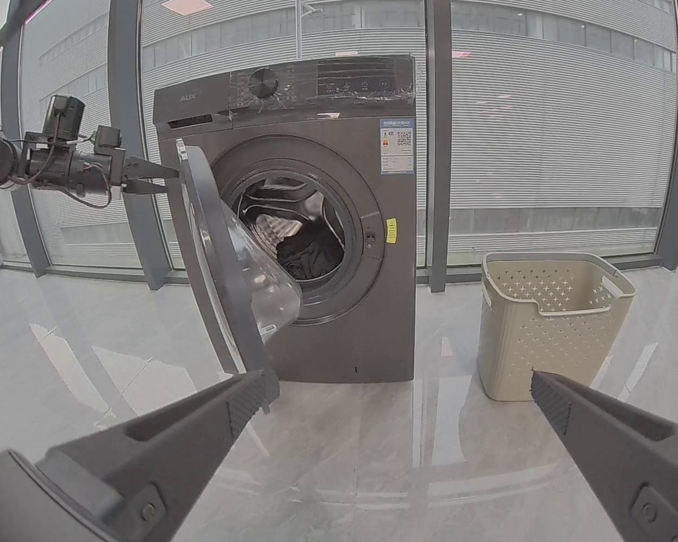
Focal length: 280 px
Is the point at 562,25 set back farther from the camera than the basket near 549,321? Yes
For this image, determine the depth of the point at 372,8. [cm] 83.5 centimetres
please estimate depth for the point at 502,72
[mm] 835 millimetres
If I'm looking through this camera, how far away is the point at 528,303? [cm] 50.3 centimetres
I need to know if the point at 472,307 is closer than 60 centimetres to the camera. No
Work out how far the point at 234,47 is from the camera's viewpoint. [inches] 38.6 inches
